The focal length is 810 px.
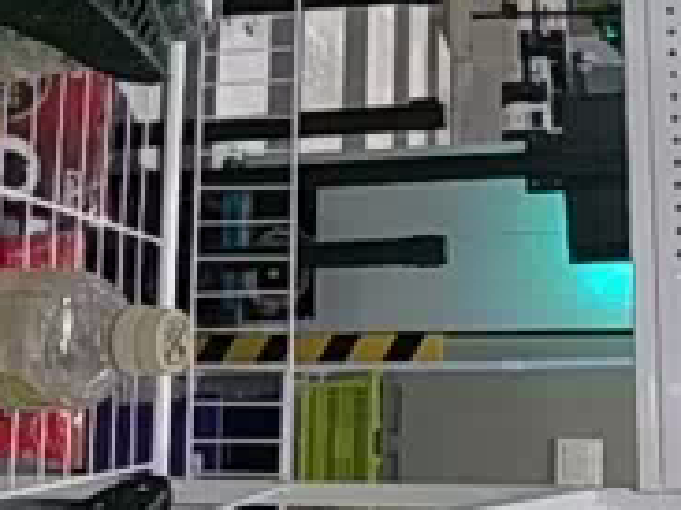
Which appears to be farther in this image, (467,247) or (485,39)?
(485,39)

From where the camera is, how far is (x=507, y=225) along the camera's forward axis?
2.31m

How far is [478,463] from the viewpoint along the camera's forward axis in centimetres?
213.5

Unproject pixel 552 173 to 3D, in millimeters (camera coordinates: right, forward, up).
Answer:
(390, 1445, 151)

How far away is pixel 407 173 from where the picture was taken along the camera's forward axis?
1542 millimetres

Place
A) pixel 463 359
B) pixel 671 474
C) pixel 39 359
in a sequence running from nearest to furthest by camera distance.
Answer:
pixel 39 359, pixel 671 474, pixel 463 359

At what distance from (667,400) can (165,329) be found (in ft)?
1.07

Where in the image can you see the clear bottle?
(9, 340)

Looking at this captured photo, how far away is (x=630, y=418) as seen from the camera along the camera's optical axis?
2009mm

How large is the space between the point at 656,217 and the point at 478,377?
5.557ft

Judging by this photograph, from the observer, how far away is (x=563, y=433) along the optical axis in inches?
81.25

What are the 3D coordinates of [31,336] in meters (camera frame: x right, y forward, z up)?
(-0.126, 0.362, -0.034)

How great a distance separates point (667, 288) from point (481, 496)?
0.618 ft

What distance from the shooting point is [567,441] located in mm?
2036

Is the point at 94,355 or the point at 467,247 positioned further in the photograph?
the point at 467,247

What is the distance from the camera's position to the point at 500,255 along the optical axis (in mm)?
2299

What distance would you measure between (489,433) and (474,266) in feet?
1.59

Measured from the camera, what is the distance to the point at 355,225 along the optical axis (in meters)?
2.45
